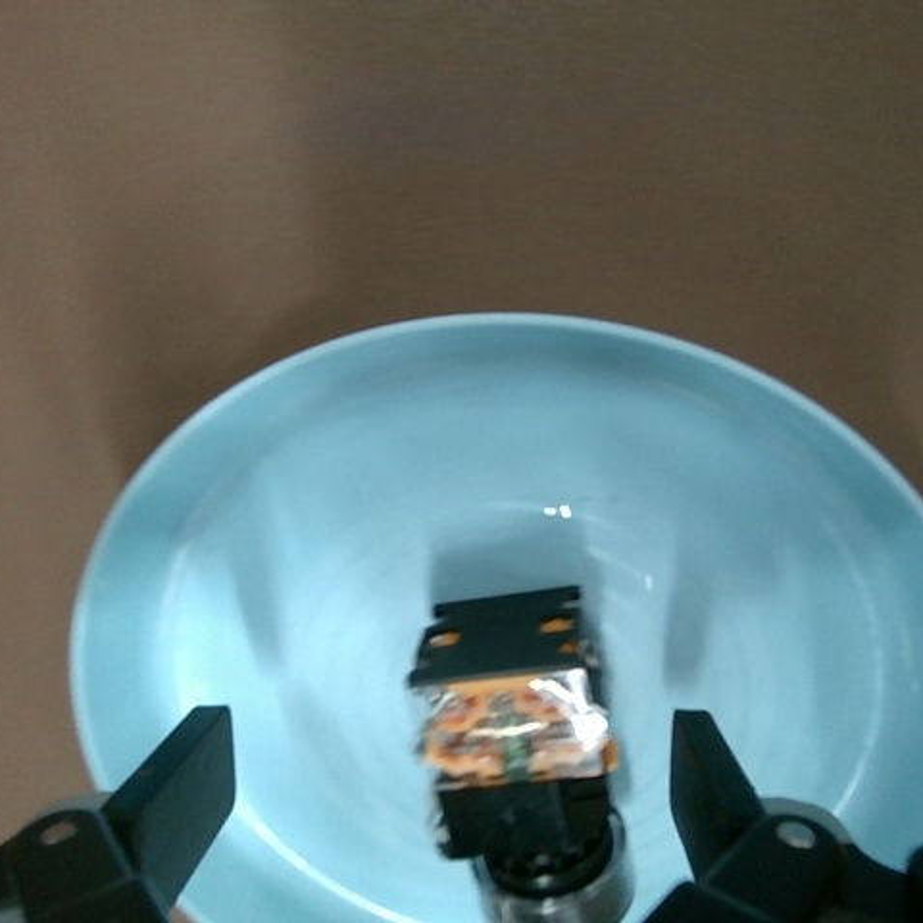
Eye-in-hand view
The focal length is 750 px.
1. Give the depth of the switch seen at <512, 739> relative to the camera. [inches]
Roughly 5.4 in.
2. The blue plate seen at <783, 522>: does the gripper go up or down in its camera picture to point straight at it?
Needs to go up.
3. What's the distance from my viewpoint to the blue plate seen at <783, 522> (inches)?
Close to 5.6 in.
4. Based on the wrist camera, what up or down move of the end effector aligns it with the switch seen at <512, 739> (inches)?
I'd say 0.6 in up.
5. To center the gripper on the switch seen at <512, 739>, go left or right?
Right, as far as I can tell.
6. Would the gripper have to move left or right to meet the blue plate seen at <783, 522>?
Pretty sure it's right.
